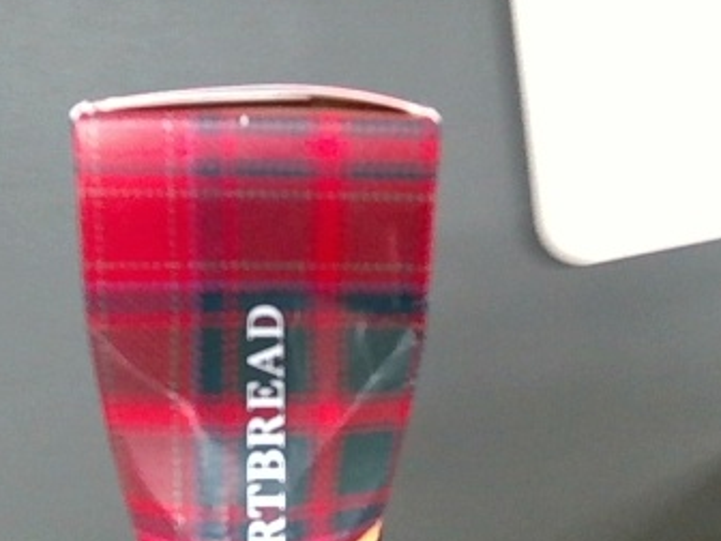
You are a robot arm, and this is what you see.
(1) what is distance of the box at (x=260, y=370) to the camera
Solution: Approx. 9.9cm.
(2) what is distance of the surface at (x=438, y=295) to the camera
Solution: Approx. 55.7cm.
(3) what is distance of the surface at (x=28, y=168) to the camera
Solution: Approx. 50.7cm.
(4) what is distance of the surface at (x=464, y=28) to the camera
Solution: Approx. 53.0cm.
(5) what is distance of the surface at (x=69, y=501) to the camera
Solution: Approx. 54.4cm.
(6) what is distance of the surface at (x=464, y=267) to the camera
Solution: Approx. 55.6cm.
